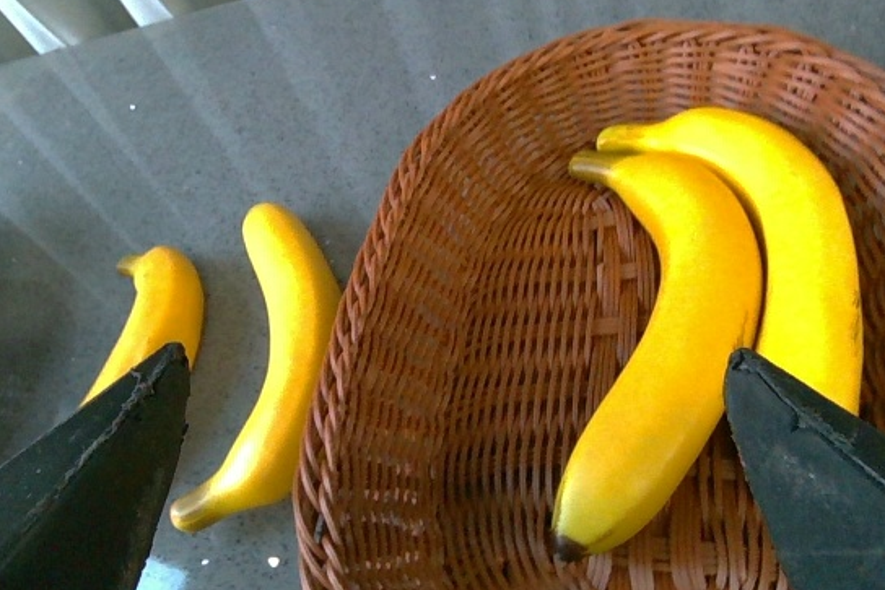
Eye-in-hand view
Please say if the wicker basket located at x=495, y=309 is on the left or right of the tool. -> right
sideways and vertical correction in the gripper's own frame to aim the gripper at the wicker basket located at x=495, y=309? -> 0.037 metres to the right, 0.128 metres down
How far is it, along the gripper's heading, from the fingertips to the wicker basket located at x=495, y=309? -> 0.178 metres
